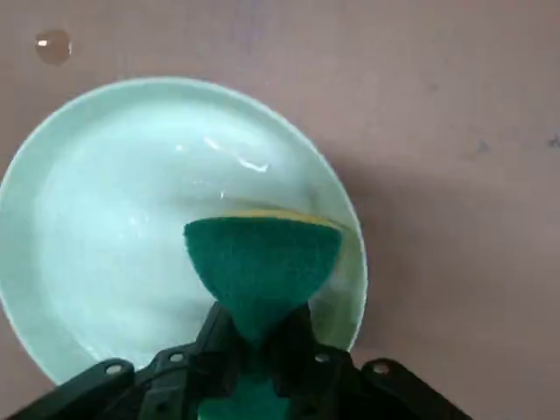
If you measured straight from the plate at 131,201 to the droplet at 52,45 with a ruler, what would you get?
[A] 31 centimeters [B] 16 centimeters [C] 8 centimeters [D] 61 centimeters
[C]

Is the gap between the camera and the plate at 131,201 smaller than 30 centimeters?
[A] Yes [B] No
[A]

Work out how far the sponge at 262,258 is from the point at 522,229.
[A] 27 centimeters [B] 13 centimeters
[B]

